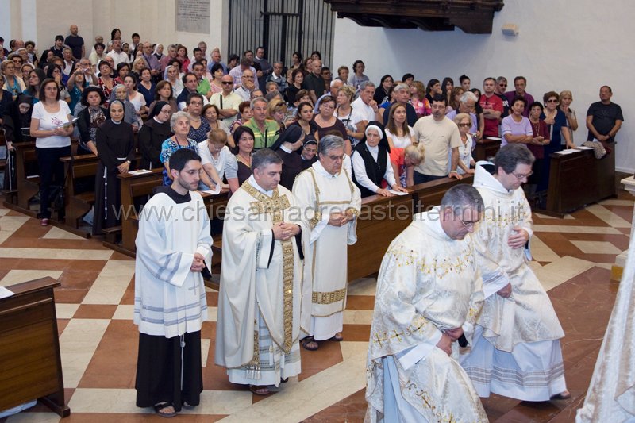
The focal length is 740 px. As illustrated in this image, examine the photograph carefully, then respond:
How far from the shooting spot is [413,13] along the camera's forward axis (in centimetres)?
1327

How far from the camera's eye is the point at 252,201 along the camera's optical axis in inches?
198

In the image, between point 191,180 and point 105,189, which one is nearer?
point 191,180

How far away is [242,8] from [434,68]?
6173mm

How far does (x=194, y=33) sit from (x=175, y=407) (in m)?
16.0

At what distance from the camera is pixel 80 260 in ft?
25.6

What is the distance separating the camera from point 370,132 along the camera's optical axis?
22.8 feet

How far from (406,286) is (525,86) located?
34.0ft

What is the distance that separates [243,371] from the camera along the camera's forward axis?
5.11m

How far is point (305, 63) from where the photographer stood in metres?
14.9

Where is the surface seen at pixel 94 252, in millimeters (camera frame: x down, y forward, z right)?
(451, 8055, -2443)

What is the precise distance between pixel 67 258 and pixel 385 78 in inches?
279

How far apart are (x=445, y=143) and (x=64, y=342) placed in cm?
469

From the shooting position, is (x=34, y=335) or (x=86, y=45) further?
(x=86, y=45)

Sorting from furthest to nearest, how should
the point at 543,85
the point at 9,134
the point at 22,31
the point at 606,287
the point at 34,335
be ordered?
the point at 22,31 → the point at 543,85 → the point at 9,134 → the point at 606,287 → the point at 34,335

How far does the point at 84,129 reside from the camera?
875cm

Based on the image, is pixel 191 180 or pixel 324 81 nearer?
pixel 191 180

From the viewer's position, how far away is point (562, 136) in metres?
11.3

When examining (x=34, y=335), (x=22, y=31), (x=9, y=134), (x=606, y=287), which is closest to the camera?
(x=34, y=335)

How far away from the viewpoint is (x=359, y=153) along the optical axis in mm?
7141

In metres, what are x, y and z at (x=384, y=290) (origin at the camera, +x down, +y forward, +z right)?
(0.41, 3.84, 0.35)

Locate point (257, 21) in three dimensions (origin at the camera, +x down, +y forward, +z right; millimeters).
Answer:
(-4849, 18828, -1532)

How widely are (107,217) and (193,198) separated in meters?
3.86
